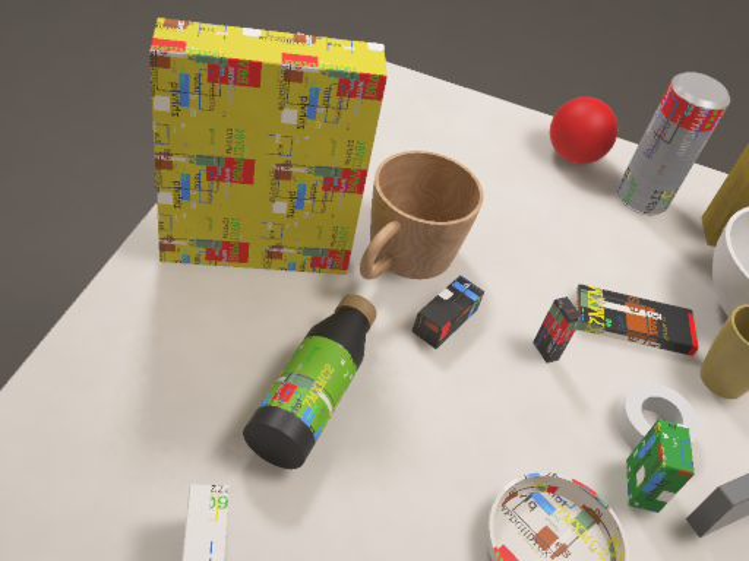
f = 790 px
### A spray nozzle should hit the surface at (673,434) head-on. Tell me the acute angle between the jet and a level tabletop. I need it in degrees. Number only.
90

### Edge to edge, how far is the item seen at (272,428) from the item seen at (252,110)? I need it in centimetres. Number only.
4.8

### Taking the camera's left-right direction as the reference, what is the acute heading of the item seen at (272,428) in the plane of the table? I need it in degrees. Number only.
67

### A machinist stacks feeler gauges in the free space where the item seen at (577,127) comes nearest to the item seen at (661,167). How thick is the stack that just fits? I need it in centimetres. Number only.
2.4

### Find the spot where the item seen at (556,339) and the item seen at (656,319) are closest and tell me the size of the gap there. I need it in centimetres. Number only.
3.2

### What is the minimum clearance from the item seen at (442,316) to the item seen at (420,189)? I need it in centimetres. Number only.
1.9

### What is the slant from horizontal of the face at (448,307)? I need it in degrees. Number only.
0

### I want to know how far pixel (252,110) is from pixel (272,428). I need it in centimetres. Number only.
21.1

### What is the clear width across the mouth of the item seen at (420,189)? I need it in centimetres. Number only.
8.4

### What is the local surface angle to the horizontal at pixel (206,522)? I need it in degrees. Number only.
0

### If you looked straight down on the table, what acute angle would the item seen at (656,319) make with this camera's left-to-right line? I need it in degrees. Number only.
9

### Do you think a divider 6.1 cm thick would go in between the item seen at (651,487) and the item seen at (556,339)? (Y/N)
Y

